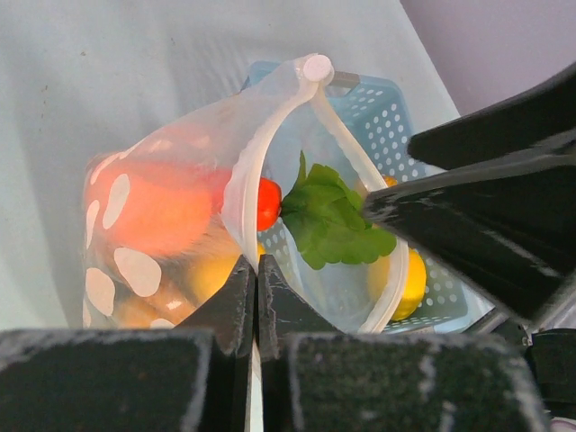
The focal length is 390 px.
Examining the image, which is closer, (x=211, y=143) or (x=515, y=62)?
(x=211, y=143)

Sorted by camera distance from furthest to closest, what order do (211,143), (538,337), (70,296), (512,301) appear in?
(538,337) > (70,296) > (211,143) > (512,301)

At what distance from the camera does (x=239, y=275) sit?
0.118 m

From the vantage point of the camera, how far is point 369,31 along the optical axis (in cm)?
64.4

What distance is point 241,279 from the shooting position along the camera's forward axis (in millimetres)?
114

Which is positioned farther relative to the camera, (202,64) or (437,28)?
(437,28)

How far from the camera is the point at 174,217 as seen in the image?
181 mm

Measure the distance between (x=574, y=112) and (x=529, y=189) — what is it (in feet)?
0.301

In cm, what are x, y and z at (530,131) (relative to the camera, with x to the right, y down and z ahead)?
(12.7, -4.4, 21.1)

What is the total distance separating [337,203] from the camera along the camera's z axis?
0.880ft

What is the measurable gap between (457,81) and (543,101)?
23.97 inches

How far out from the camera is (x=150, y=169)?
202mm

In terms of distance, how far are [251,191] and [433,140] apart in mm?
146

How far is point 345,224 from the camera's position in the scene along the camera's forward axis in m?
0.270

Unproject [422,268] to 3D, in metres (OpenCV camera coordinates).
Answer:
(0.150, 0.059, 0.443)

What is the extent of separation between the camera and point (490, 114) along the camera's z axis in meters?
0.217

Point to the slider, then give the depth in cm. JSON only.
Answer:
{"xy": [318, 67], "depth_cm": 19.9}

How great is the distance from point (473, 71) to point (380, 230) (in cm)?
60.2
